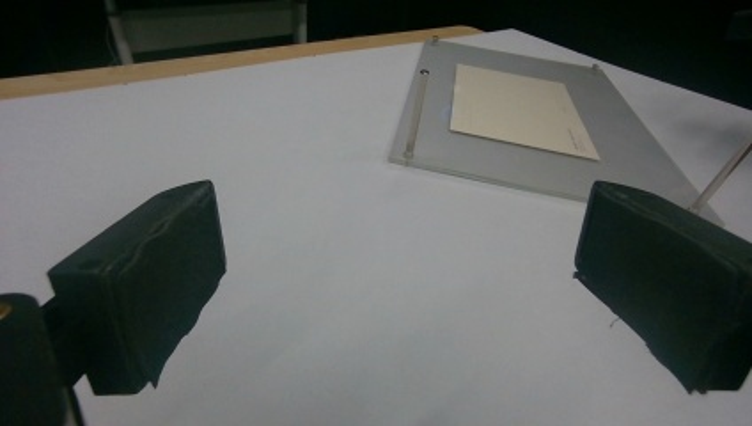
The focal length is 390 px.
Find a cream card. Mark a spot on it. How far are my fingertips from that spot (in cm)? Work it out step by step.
Where the fingertips would meet: pixel (393, 196), depth ~ 10.8 cm
Cream card: pixel (518, 110), depth ~ 39.6 cm
Ahead = object depth - fingertip depth = 39.6 - 10.8 = 28.8 cm
Right of the fingertips ~ 14.2 cm
Down from the fingertips ~ -10.1 cm
Total distance = sqrt(ahead**2 + right**2 + down**2) = sqrt(28.8**2 + 14.2**2 + (-10.1)**2) = 33.7 cm
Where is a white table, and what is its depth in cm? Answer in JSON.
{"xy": [293, 178], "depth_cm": 26.6}
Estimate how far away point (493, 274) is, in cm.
21.8
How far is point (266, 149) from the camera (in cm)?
29.1
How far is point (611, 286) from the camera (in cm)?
8.2
